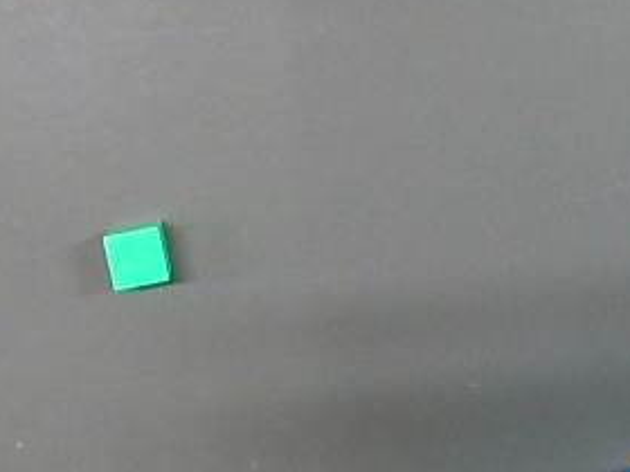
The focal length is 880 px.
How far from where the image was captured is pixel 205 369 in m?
0.583

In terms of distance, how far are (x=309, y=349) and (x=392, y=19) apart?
222mm

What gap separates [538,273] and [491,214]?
51mm

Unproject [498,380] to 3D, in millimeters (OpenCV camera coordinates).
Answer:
(121, 98, 607)

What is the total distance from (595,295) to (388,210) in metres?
0.151

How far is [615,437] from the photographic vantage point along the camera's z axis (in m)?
0.622

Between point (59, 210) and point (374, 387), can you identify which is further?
point (374, 387)

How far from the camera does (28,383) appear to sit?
56.9 cm

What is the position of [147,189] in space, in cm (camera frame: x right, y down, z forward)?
(-11.0, -3.0, 56.3)

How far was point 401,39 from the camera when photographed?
57.0 centimetres

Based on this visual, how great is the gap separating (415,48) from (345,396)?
0.234 m

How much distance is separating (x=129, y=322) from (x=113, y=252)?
0.052 meters

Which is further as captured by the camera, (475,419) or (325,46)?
(475,419)

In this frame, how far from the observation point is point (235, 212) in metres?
0.572

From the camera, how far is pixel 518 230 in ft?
1.954

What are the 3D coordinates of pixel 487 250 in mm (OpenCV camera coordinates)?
(112, 10, 595)

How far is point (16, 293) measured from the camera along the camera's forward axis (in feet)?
1.841

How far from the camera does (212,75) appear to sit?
559mm

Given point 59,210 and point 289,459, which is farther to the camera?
point 289,459

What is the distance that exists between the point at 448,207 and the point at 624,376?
0.167 m

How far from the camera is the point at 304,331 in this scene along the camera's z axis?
0.587 meters
